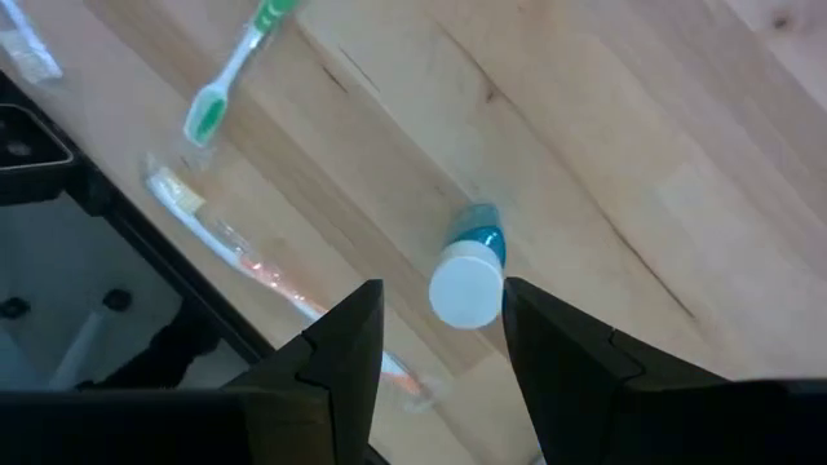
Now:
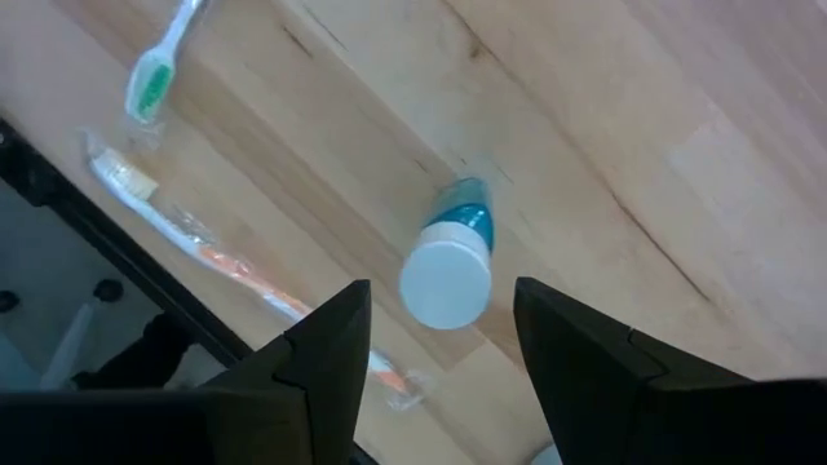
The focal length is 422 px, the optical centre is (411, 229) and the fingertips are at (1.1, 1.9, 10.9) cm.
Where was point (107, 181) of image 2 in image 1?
[161, 196]
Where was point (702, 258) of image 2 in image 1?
[687, 280]
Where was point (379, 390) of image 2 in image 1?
[395, 394]
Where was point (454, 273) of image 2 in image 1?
[475, 281]
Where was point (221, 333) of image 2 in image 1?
[248, 334]
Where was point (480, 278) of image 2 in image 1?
[495, 288]
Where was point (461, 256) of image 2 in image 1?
[482, 269]
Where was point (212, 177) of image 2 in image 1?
[254, 196]
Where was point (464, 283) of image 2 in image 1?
[482, 293]
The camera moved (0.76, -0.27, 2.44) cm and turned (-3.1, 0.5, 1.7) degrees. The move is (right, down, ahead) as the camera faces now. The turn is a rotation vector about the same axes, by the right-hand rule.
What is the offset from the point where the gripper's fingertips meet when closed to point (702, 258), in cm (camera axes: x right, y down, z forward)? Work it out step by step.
Match in image 1: (687, 280)
Lens distortion: small
Corrected for the turn = (687, 280) rotated by (3.1, -0.5, -1.7) degrees = (682, 249)
Disparity in x = 682 − 702 = -20 px
Pixels from centre = 682 − 411 = 271 px
Depth = (focal length × move right − pixels from centre × move ahead) ÷ disparity = (422 × 0.76 − 271 × 2.44) ÷ (-20) = (320.72 − 661.24) ÷ (-20) = -340.52 ÷ (-20) = 17.0 cm
Right of the camera ≈ 11.9 cm
Down from the camera ≈ 1.2 cm
From the fingertips = (right, down, depth) − fingertips = (11.9, 1.2, 17.0) − (1.1, 1.9, 10.9) = (10.8, -0.7, 6.1) cm
If I closed now, would that point be between the fingertips? no
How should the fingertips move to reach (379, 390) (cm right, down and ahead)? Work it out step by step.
Match in image 1: (395, 394)
Lens distortion: small
Corrected for the turn = (395, 394) rotated by (3.1, -0.5, -1.7) degrees = (396, 369)
Disparity in y = 369 − 390 = -21 px
Pixels from centre = 369 − 229 = 140 px
Depth = (focal length × move down − pixels from centre × move ahead) ÷ disparity = (422 × (-0.27) − 140 × 2.44) ÷ (-21) = (-113.94 − 341.6) ÷ (-21) = -455.54 ÷ (-21) = 21.7 cm
Right of the camera = (x − centre x) × depth ÷ focal length = (379 − 411) × 21.7 ÷ 422 = -1.6 cm
Down from the camera = (y − centre y) × depth ÷ focal length = (390 − 229) × 21.7 ÷ 422 = 8.3 cm
From the fingertips = (right, down, depth) − fingertips = (-1.6, 8.3, 21.7) − (1.1, 1.9, 10.9) = (-2.7, 6.4, 10.8) cm
If I closed now, would that point be between the fingertips? no
